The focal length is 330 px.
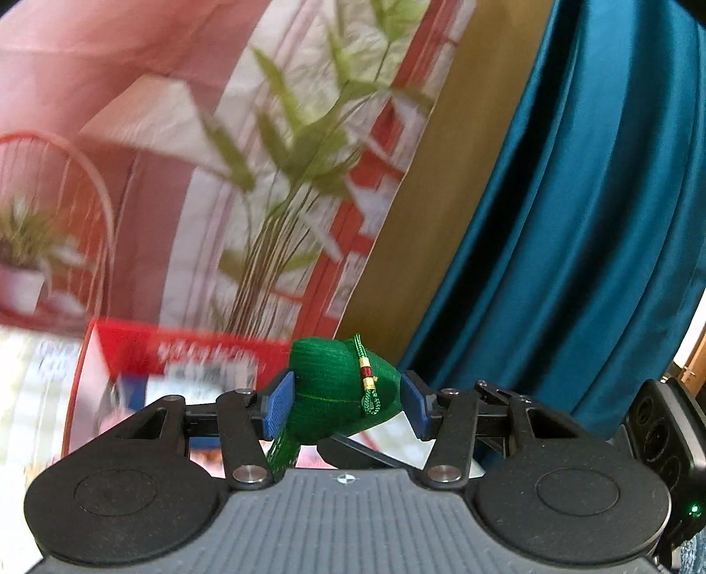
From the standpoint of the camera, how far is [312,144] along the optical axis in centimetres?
52.6

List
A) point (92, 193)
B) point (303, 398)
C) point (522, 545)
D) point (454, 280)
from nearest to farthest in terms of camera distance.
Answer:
point (522, 545) < point (303, 398) < point (92, 193) < point (454, 280)

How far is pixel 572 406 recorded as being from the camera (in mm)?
447

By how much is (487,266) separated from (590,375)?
0.388m

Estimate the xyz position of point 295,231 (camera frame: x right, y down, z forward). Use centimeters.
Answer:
(-9.1, -11.8, 58.9)

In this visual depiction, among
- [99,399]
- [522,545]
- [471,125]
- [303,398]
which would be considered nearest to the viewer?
[522,545]

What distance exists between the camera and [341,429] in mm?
142

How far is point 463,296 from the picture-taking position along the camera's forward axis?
2.609ft

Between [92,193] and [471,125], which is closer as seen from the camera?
[92,193]

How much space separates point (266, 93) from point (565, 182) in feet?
1.833

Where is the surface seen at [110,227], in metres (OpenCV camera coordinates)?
(-0.393, -0.114, 0.439)

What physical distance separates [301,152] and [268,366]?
0.355 m

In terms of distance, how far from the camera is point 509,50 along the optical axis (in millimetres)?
558

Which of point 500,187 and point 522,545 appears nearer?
point 522,545

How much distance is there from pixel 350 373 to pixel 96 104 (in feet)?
1.803

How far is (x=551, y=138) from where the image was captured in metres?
0.598

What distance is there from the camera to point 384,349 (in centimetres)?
84.2

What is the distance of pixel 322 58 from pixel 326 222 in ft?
1.006

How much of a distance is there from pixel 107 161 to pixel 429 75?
0.608 metres

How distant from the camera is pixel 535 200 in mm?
559

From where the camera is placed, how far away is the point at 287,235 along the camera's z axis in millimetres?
588

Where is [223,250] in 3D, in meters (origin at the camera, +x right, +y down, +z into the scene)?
(-0.216, -0.081, 0.549)

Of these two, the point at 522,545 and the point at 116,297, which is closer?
the point at 522,545
